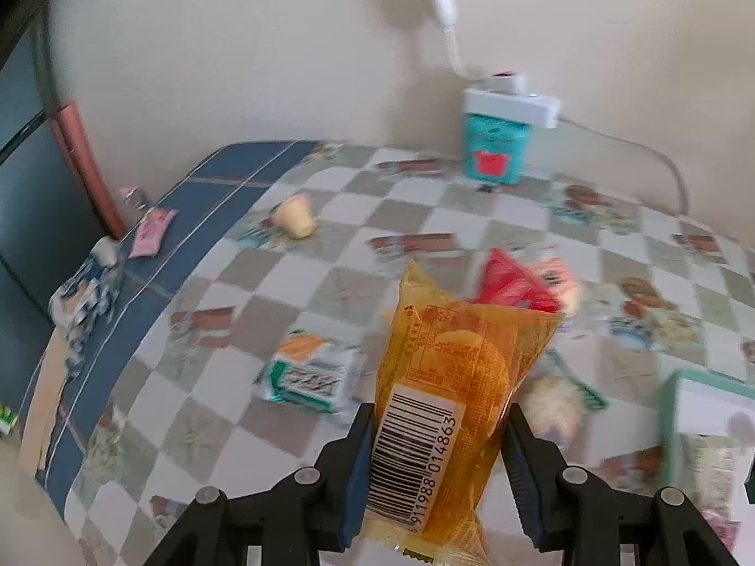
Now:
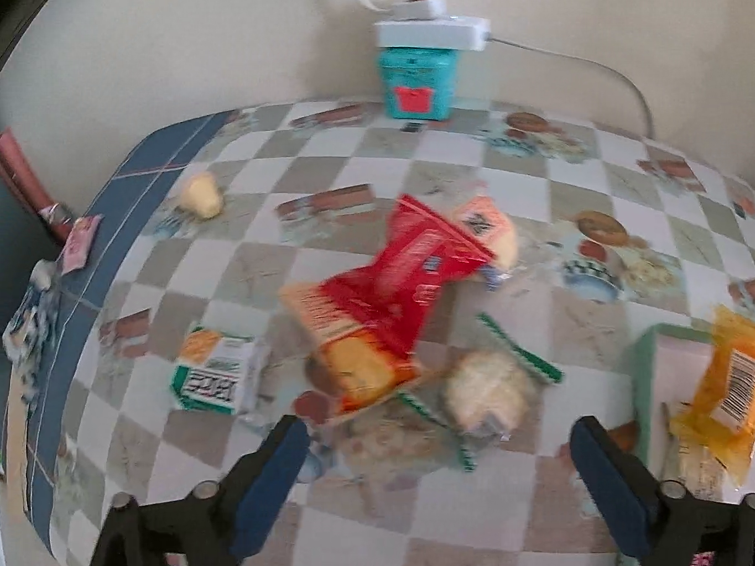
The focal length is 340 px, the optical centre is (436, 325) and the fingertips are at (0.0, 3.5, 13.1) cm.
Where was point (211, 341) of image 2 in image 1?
[314, 344]
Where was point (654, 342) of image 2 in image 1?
[678, 385]
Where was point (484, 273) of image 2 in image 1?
[556, 318]
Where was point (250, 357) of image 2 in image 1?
[350, 362]
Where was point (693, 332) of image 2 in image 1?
[712, 379]
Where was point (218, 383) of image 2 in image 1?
[320, 379]
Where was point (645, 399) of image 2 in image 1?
[669, 430]
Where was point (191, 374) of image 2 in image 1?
[290, 369]
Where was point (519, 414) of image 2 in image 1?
[575, 429]
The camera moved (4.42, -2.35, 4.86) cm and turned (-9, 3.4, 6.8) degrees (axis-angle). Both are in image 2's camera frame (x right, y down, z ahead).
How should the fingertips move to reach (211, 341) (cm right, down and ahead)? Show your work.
Match in image 1: (314, 344)
Lens distortion: too large to triangulate
Estimated depth ≈ 19.4 cm
Right of the camera ≈ -15.3 cm
Down from the camera ≈ 1.1 cm
Offset = (right, down, depth) − fingertips = (-15.3, 1.1, 19.4) − (0.0, 3.5, 13.1) = (-15.3, -2.4, 6.3) cm
Is that point where the fingertips would close? no
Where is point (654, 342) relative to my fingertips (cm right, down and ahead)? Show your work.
Match in image 1: (678, 385)
Lens distortion: too large to triangulate
Estimated depth ≈ 18.5 cm
Right of the camera ≈ 13.9 cm
Down from the camera ≈ 1.1 cm
Offset = (right, down, depth) − fingertips = (13.9, 1.1, 18.5) − (0.0, 3.5, 13.1) = (13.9, -2.4, 5.4) cm
Is that point where the fingertips would close? no
